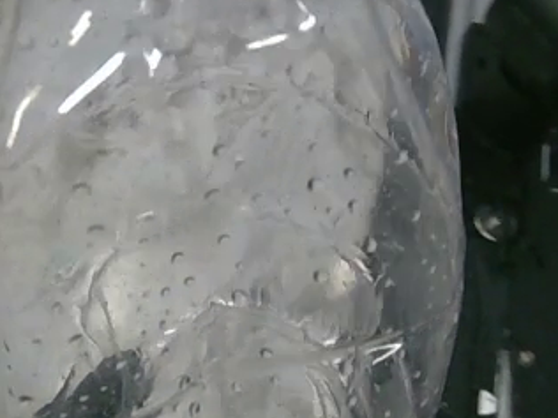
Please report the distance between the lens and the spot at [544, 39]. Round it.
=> Approximately 0.42 m.
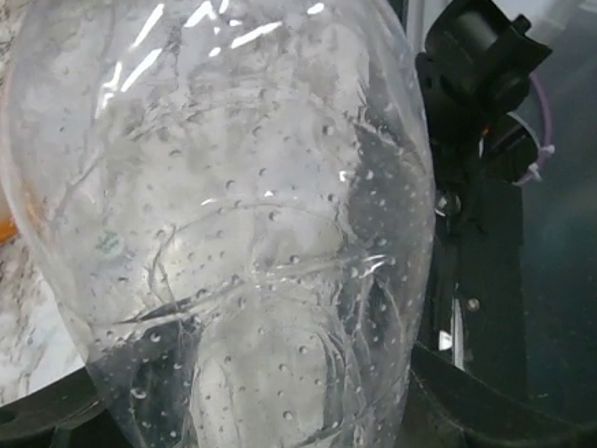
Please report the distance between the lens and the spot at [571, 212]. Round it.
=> Approximately 0.52 m.
